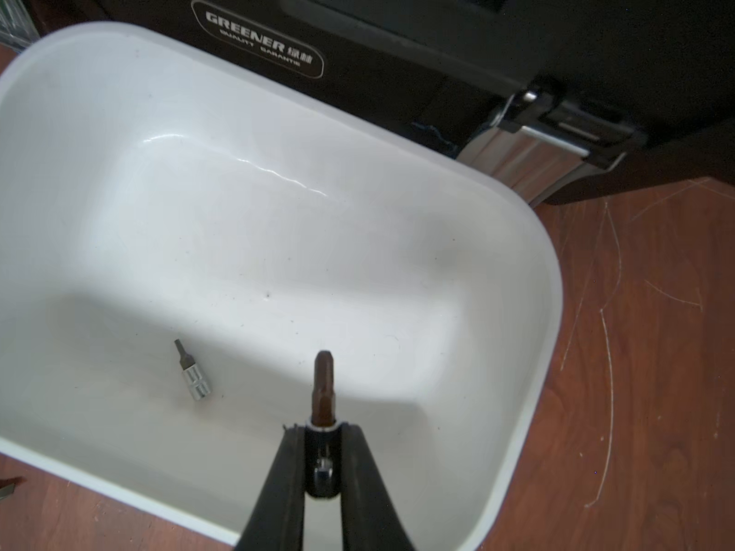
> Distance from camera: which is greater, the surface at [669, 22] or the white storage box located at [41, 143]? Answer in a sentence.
Between the white storage box located at [41, 143] and the surface at [669, 22], the one that lies farther from the camera is the white storage box located at [41, 143].
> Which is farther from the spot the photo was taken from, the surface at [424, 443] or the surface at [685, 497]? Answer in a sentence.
Of the surface at [424, 443] and the surface at [685, 497], the more distant from the viewpoint is the surface at [685, 497].
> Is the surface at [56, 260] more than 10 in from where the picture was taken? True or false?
False
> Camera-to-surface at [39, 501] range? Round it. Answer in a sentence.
As far as I can tell, the surface at [39, 501] is 6 in from the camera.
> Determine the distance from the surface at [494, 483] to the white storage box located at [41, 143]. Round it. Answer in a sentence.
The actual distance between the surface at [494, 483] and the white storage box located at [41, 143] is close to 9 in.
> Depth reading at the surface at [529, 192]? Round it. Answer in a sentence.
The surface at [529, 192] sits 6 in from the camera.
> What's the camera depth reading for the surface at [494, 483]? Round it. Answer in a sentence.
The estimated depth of the surface at [494, 483] from the camera is 6 in.
